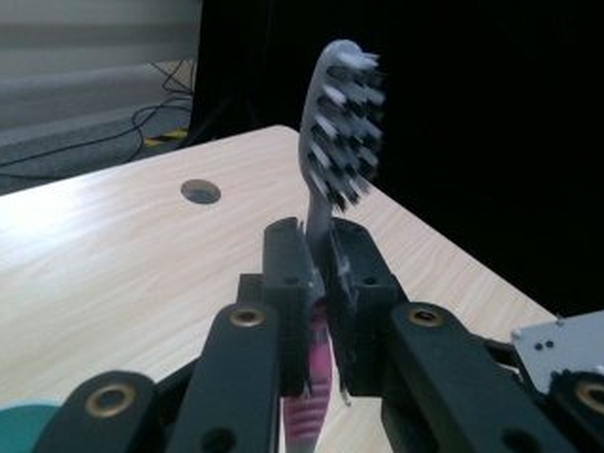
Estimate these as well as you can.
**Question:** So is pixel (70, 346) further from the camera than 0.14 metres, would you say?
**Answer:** yes

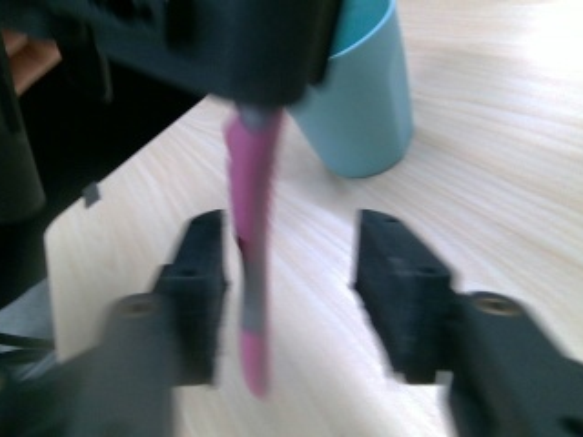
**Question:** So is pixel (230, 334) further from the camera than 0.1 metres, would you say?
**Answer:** yes

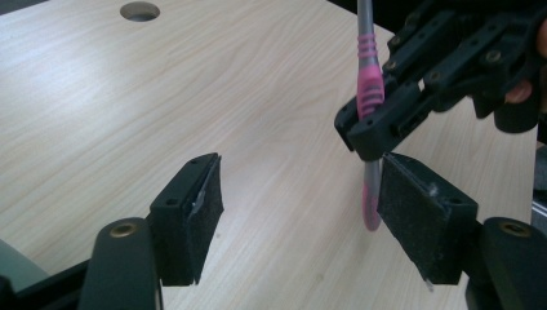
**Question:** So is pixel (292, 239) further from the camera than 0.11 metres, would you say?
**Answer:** yes

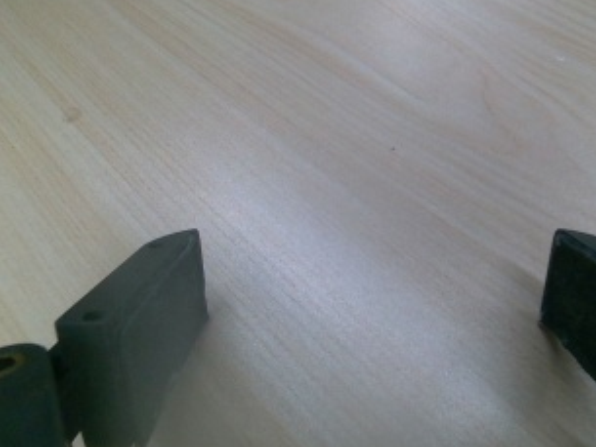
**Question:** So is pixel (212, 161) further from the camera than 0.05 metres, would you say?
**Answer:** yes

